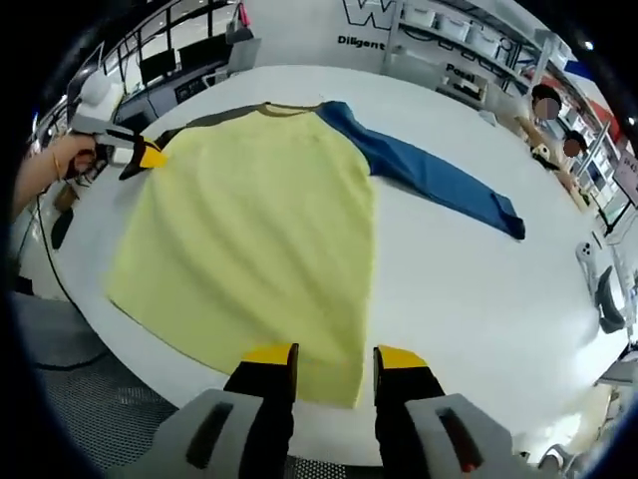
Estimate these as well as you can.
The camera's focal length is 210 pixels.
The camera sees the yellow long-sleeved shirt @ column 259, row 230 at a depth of 18.0 cm.
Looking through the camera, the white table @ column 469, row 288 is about 16.9 cm away.
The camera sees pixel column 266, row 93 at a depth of 41.2 cm.
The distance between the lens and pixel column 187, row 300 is 13.9 cm.
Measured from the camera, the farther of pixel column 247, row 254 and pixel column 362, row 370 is pixel column 247, row 254.
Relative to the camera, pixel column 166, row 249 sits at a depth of 16.0 cm.
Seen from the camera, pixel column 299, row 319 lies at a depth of 14.2 cm.
